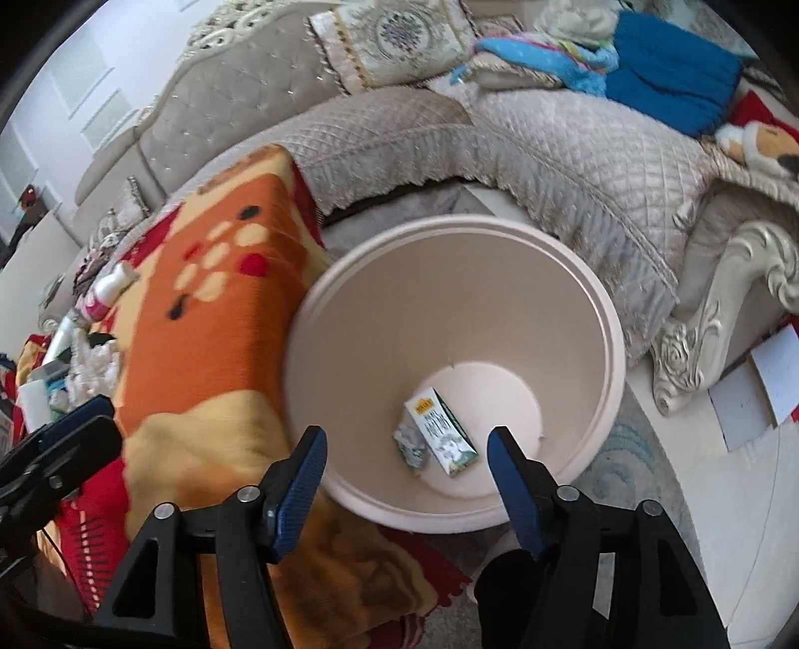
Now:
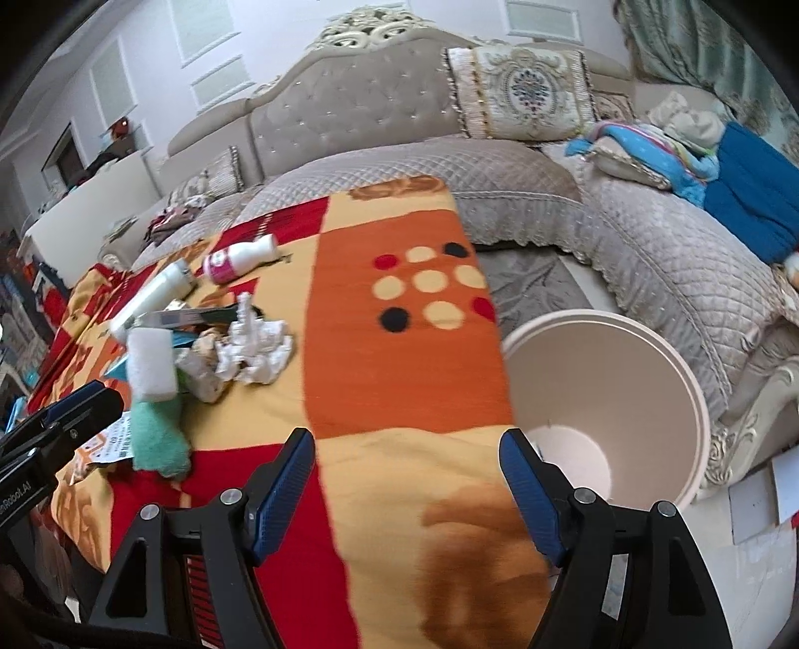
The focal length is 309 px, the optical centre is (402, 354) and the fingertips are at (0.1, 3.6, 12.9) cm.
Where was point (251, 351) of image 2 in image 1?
[88, 376]
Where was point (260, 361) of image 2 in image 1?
[96, 382]
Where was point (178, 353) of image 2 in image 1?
[50, 395]
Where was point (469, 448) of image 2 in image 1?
[197, 424]
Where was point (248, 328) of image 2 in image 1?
[82, 357]
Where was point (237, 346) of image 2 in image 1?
[78, 375]
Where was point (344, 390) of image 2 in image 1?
[140, 389]
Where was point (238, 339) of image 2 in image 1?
[78, 369]
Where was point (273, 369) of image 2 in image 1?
[109, 385]
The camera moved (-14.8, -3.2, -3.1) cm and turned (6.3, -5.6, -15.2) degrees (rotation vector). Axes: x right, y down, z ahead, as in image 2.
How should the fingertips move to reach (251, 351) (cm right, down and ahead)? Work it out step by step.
Same point in image 1: (88, 376)
Lens distortion: too large to triangulate
Estimated depth ≈ 23.2 cm
Right of the camera ≈ -12.3 cm
Down from the camera ≈ -0.3 cm
From the fingertips = (right, down, depth) − fingertips = (-12.3, -0.3, 23.2) − (0.1, 3.6, 12.9) = (-12.4, -3.9, 10.3) cm
Is that point where the fingertips would close? no
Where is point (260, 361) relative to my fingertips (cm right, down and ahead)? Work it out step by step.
Same point in image 1: (96, 382)
Lens distortion: too large to triangulate
Estimated depth ≈ 23.6 cm
Right of the camera ≈ -11.7 cm
Down from the camera ≈ 0.5 cm
From the fingertips = (right, down, depth) − fingertips = (-11.7, 0.5, 23.6) − (0.1, 3.6, 12.9) = (-11.8, -3.1, 10.7) cm
Is that point where the fingertips would close? no
